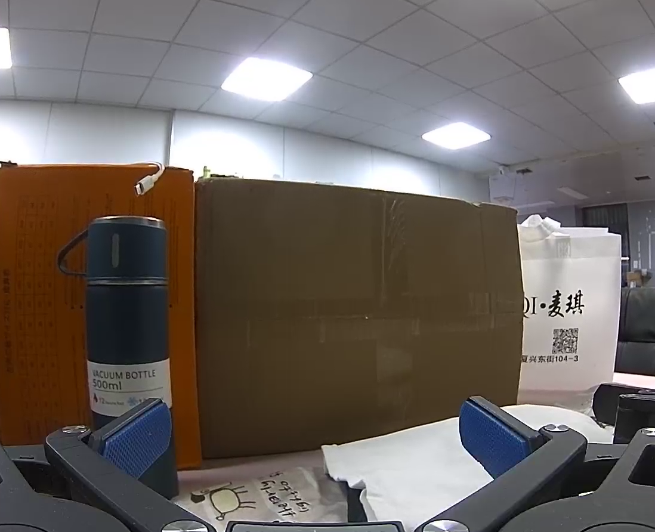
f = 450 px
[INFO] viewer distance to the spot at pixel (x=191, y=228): 40 cm
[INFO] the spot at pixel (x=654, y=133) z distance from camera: 382 cm
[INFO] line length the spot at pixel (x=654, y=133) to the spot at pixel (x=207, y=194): 526 cm
